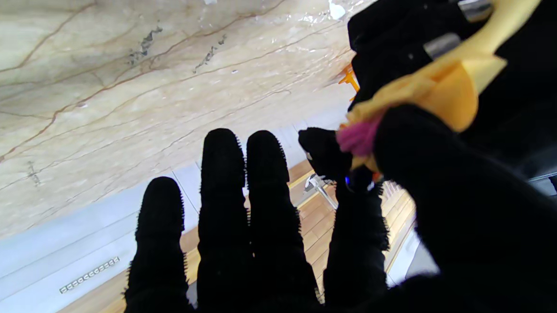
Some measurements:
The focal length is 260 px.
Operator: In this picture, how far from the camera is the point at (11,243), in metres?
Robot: 0.336
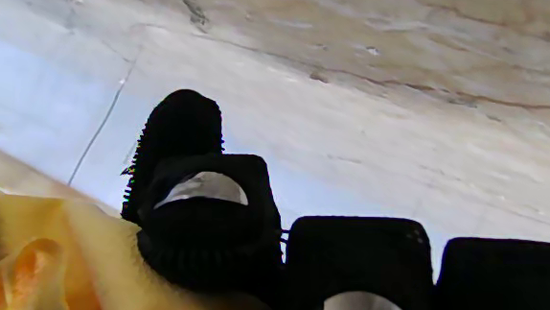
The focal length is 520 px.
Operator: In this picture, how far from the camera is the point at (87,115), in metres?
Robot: 0.590
